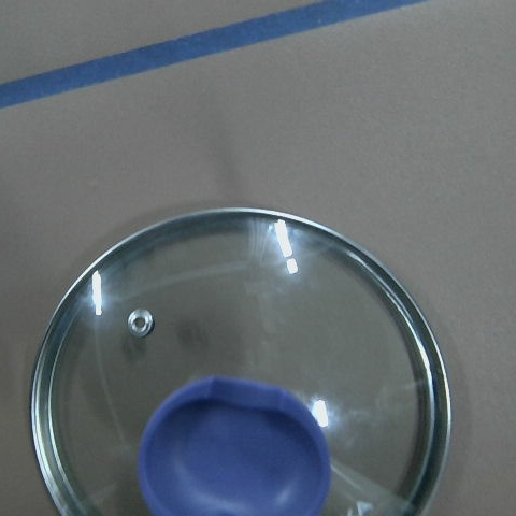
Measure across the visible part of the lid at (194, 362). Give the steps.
Actual size ≈ 17.0 cm
Opposite edges: (38, 362), (441, 362)
Size in pixels = 441 - 38 = 403 px
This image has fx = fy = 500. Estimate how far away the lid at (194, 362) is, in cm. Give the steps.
Depth = focal length * actual size / size in pixels = 500 * 17.0 / 403 = 21.1 cm
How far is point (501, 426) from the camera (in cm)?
20.9
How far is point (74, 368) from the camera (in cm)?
21.8
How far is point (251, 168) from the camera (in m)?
0.21
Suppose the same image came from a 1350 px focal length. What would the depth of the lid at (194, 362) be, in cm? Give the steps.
Depth = focal length * actual size / size in pixels = 1350 * 17.0 / 403 = 56.9 cm
